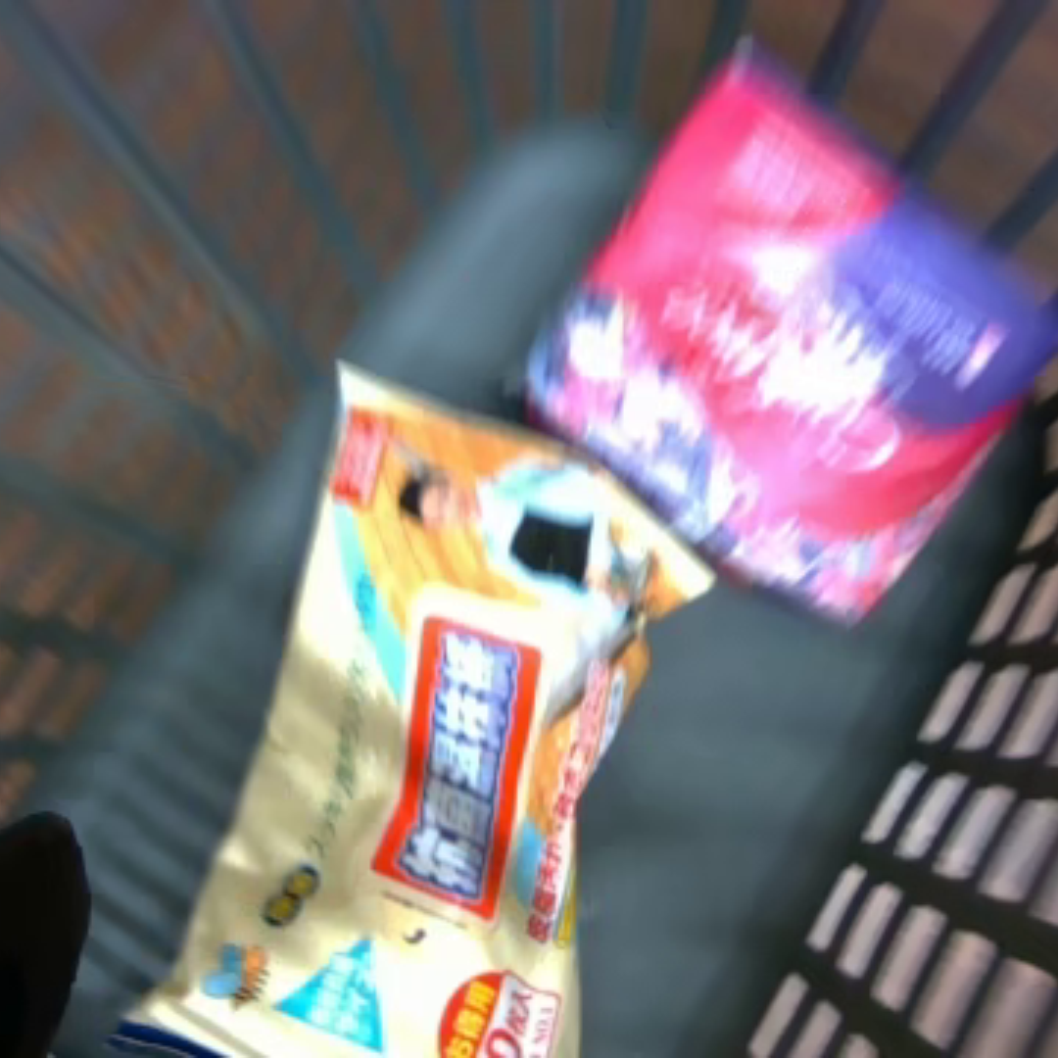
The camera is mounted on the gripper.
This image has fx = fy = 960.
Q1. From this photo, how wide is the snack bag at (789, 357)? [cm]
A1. Around 12.6 centimeters across.

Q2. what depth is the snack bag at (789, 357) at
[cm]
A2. The snack bag at (789, 357) sits about 27.4 centimeters away.

